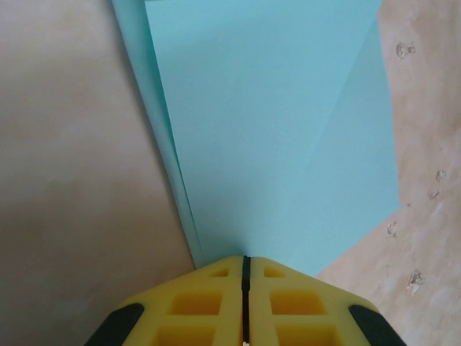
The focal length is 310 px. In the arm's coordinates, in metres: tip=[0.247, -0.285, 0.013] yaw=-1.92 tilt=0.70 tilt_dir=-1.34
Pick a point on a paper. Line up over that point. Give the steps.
Paper: pixel (263, 86)
Spot straight below the gripper: (241, 270)
Offset right in the picture ≈ 0.006 m
Offset up in the picture ≈ 0.056 m
Picture right, in the arm's axes = (cos(yaw), sin(yaw)) = (cos(-1.92), sin(-1.92)) = (-0.342, -0.940)
Picture up, in the arm's axes = (-sin(yaw), cos(yaw)) = (0.940, -0.342)
Move = offset right × picture right + offset up × picture up = 0.006 × (-0.342, -0.940) + 0.056 × (0.940, -0.342) = (0.051, -0.025) m
Goal = tip + move = (0.247, -0.285) + (0.051, -0.025) = (0.298, -0.310) m
Length of the move = √(0.051² + (-0.025)²) = 0.057 m
Lined up before moving (within 0.02 m)? 0.057 ≥ 0.02, so no
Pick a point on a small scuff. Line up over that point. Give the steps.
Small scuff: pixel (417, 281)
Spot straight below the gripper: (241, 270)
Offset right in the picture ≈ 0.109 m
Offset up in the picture ≈ -0.035 m
Picture right, in the arm's axes = (cos(yaw), sin(yaw)) = (cos(-1.92), sin(-1.92)) = (-0.342, -0.940)
Picture up, in the arm's axes = (-sin(yaw), cos(yaw)) = (0.940, -0.342)
Move = offset right × picture right + offset up × picture up = 0.109 × (-0.342, -0.940) + (-0.035) × (0.940, -0.342) = (-0.070, -0.090) m
Goal = tip + move = (0.247, -0.285) + (-0.070, -0.090) = (0.177, -0.375) m
Length of the move = √((-0.070)² + (-0.090)²) = 0.114 m
Lined up before moving (within 0.02 m)? 0.114 ≥ 0.02, so no
